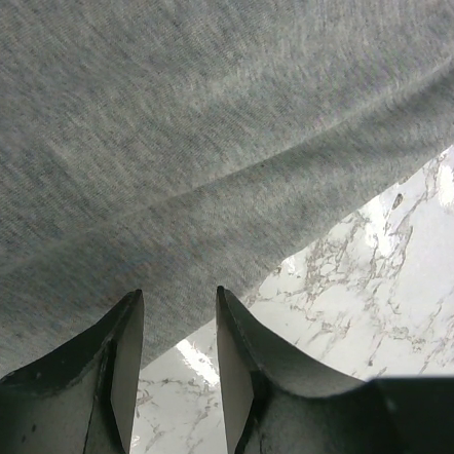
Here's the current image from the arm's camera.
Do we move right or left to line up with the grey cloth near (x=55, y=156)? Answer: Left.
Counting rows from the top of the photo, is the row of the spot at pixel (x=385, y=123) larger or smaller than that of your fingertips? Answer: Smaller.
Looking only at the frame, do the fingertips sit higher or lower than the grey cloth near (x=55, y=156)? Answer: Lower.
